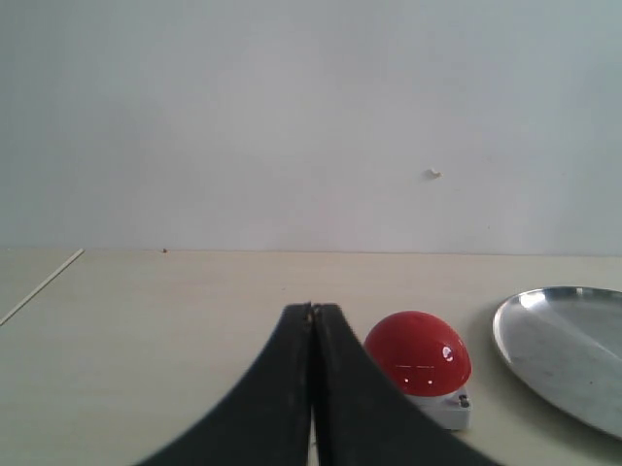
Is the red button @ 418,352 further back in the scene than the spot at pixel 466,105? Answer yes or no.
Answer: No
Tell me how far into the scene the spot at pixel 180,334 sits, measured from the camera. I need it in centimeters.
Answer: The spot at pixel 180,334 sits about 53cm away.
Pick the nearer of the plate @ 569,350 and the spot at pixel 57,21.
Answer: The plate @ 569,350 is closer.
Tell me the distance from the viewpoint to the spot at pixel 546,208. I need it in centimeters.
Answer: The depth is 68cm.
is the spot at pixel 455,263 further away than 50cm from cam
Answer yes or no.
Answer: Yes
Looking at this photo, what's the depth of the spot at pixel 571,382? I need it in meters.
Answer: Looks like 0.45m.
